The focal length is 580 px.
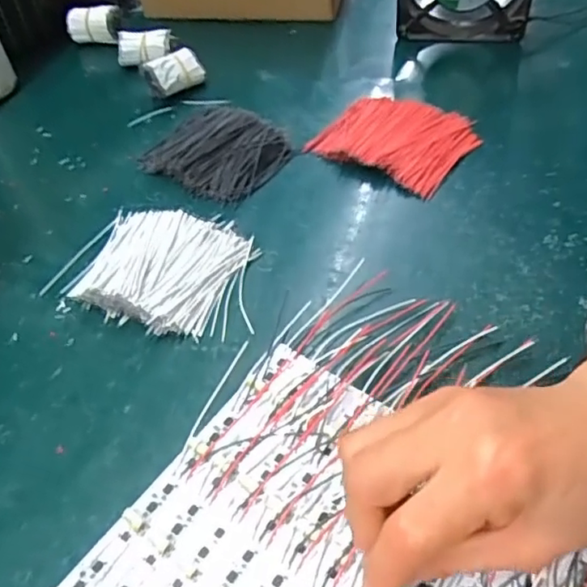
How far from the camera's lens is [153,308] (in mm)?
364

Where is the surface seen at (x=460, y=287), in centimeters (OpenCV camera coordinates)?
(10.5, -0.4, 36.6)

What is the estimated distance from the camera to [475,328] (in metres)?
0.345

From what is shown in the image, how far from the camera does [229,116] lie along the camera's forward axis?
0.494 m

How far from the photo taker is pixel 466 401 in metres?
0.222

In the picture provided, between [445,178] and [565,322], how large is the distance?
0.148m

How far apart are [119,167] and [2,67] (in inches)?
7.90

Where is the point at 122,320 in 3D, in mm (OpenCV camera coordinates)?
(-111, 17, 378)

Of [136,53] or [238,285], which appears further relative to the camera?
[136,53]

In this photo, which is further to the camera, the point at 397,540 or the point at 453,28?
the point at 453,28

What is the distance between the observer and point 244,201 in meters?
0.442

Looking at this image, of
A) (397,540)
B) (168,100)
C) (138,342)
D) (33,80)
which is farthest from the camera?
(33,80)

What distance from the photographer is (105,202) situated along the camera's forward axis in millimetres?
464

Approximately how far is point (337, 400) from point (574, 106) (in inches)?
13.21

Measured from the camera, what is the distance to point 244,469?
0.299m

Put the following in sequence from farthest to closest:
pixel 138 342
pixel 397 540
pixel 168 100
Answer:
pixel 168 100
pixel 138 342
pixel 397 540

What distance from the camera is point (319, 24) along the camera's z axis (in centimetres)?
62.1

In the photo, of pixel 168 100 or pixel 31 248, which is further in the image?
pixel 168 100

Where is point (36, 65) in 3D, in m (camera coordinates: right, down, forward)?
(-0.287, -0.254, 0.651)

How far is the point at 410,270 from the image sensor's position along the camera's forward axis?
376 millimetres

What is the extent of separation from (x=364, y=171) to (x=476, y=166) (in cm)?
8.4

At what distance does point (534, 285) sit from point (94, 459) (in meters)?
0.277

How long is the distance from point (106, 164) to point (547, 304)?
362 mm
